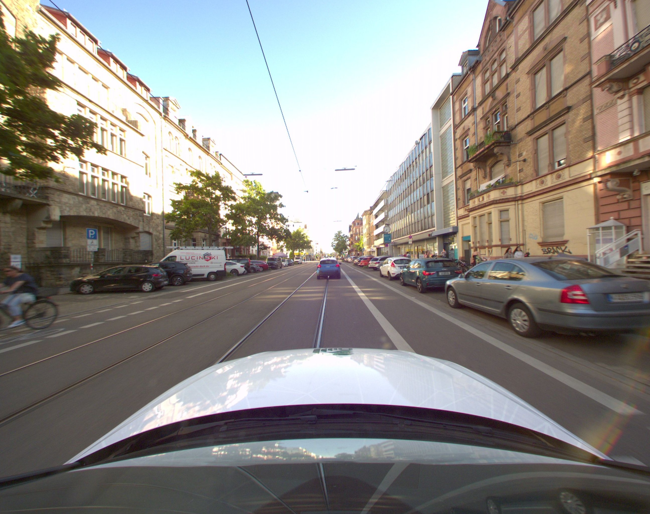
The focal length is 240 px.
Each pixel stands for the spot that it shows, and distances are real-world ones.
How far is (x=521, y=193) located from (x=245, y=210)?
20549 mm

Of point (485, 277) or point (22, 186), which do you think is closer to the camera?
point (485, 277)

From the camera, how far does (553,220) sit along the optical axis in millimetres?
13687

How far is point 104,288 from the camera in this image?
12.3 meters

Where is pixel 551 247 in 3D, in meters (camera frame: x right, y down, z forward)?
(12.39, -0.45, 13.57)

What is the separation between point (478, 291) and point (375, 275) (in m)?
12.9

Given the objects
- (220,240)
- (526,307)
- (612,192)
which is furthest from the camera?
(220,240)

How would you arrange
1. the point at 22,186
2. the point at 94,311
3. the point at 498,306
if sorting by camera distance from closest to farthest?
the point at 498,306
the point at 94,311
the point at 22,186

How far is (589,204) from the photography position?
37.8 feet

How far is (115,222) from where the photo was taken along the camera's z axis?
63.5 feet

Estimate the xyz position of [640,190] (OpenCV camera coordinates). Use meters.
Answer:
(12.31, -2.53, 9.64)

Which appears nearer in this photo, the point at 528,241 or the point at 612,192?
the point at 612,192

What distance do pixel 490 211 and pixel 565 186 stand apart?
4.58 meters

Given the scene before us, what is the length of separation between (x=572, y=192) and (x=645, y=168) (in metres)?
3.04

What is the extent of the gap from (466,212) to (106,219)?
97.2 ft

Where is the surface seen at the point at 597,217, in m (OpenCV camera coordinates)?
(12.48, -1.74, 11.34)

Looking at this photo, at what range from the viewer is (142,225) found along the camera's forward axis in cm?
2089

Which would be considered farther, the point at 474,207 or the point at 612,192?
the point at 474,207

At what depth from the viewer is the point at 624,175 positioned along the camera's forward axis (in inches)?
387

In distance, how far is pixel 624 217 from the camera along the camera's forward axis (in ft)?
33.5

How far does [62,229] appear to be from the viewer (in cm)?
1607

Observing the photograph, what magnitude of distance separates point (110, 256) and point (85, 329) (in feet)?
58.9

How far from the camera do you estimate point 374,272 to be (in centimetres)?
2179
